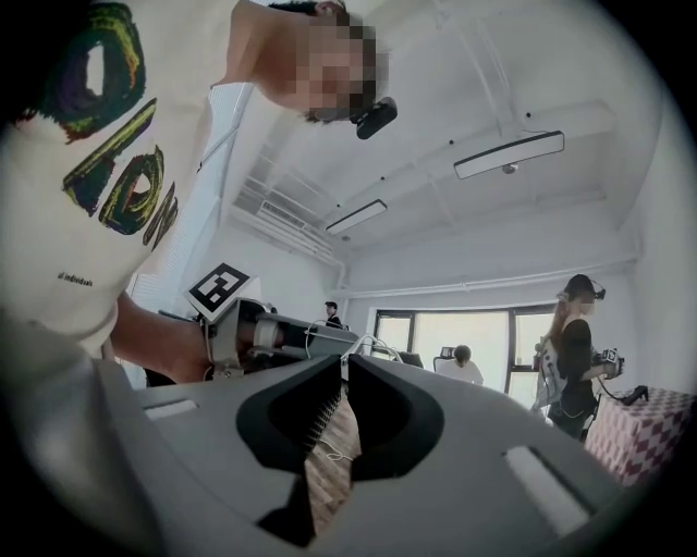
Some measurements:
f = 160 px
What's the as-the-crow-flies distance from the point at (332,195) to the point at (491,343)? Measured in 3D, the distance from the point at (332,195) to the point at (491,343) is 347 cm.
what depth is the point at (388,317) at The point at (388,317) is at a depth of 328 cm.
I'd like to know which is nearer the camera: the point at (491,343) or the point at (443,335). Of the point at (491,343) and the point at (443,335), the camera is closer to the point at (491,343).
How far from the point at (388,317) is the point at (440,272)? The Euclidean distance from the point at (440,272) to the point at (388,317) measures 138 cm.
Camera distance of the point at (413,169)? In this image, the depth of the point at (413,169) is roughly 193 cm.
How far off is the point at (332,195) from whoever took this picture? From the viewpoint of this photo, the point at (332,195) is 268 cm away.
